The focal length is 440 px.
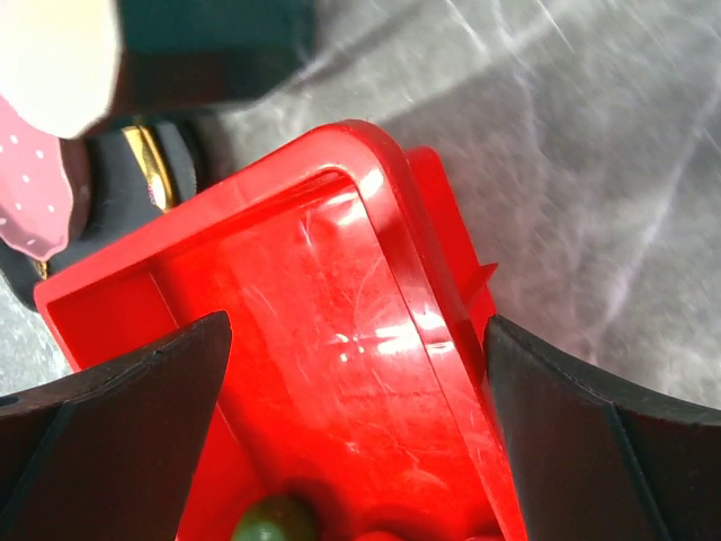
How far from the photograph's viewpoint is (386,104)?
202 millimetres

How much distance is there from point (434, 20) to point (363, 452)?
9.95 inches

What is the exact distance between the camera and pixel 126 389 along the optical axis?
0.290ft

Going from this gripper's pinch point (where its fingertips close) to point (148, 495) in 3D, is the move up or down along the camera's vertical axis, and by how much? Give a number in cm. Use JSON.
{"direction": "down", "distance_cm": 3.2}

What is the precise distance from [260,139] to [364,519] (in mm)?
265

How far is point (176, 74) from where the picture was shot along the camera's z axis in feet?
0.475

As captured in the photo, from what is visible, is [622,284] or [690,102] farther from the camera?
[622,284]

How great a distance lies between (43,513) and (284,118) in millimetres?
200

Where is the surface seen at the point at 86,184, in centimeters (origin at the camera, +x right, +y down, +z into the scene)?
(-21.4, -6.3, 33.1)

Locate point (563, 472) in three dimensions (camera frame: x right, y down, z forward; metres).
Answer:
(0.038, 0.040, 0.085)

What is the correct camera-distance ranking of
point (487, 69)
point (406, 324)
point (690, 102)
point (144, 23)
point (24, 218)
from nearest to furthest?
point (144, 23) < point (690, 102) < point (487, 69) < point (406, 324) < point (24, 218)

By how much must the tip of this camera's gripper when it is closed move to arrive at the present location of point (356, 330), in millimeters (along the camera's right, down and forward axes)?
(-2, 18, 108)

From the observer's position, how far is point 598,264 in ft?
0.601

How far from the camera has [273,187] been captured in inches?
5.87

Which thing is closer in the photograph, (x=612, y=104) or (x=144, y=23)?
(x=144, y=23)

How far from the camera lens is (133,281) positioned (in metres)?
0.336

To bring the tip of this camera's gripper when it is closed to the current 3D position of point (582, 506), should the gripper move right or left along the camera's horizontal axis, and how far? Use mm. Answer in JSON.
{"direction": "right", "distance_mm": 43}

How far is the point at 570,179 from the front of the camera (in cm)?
17.6

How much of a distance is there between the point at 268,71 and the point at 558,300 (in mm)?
160

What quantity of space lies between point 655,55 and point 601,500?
14.7cm

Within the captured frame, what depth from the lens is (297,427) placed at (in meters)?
0.318

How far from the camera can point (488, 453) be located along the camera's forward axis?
0.481 ft

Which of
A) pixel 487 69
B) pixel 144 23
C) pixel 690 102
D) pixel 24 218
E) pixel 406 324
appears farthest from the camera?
pixel 24 218

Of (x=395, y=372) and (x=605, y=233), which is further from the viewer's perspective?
(x=395, y=372)

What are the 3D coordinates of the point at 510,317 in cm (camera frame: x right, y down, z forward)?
(6.7, 2.3, 21.1)

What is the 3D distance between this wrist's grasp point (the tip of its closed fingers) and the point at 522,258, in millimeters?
91

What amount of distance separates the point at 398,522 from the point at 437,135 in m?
0.256
